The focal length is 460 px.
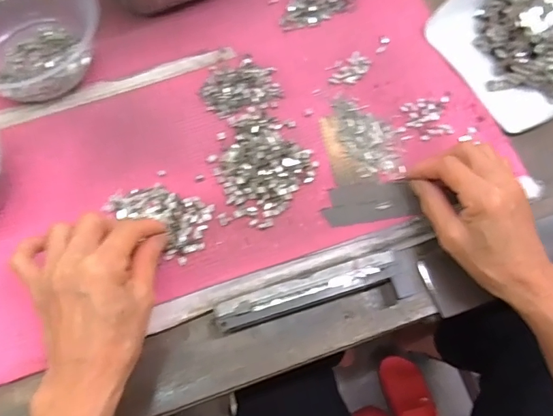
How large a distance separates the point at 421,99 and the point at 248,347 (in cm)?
27.5

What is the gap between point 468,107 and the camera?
0.431 metres

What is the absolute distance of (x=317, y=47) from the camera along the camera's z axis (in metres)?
0.452

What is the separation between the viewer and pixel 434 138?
41.6 cm

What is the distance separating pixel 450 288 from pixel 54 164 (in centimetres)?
35.7

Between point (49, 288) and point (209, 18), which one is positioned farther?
point (209, 18)

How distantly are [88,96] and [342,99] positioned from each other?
0.238 metres

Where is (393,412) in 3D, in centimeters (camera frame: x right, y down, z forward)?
(25.1, 43.2, 97.7)

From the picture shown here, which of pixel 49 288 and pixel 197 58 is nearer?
pixel 49 288

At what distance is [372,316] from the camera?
378 millimetres

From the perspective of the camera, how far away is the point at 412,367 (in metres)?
0.971

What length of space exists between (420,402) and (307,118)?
0.770 m

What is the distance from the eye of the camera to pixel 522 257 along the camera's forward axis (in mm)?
324

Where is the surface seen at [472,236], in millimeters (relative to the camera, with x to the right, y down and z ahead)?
(144, 21, 333)

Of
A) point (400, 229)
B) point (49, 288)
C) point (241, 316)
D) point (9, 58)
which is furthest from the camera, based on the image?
point (9, 58)

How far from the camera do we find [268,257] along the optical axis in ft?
1.263

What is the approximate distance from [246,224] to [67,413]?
0.603 feet

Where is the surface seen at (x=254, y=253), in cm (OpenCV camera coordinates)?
(-1.8, 3.8, 38.5)

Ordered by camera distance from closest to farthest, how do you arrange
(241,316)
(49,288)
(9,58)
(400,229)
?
1. (49,288)
2. (241,316)
3. (400,229)
4. (9,58)

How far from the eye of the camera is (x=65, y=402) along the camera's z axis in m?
0.291

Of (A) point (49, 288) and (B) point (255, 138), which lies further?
(B) point (255, 138)

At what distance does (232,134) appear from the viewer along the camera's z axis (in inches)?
16.48

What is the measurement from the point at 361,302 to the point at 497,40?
0.292 metres
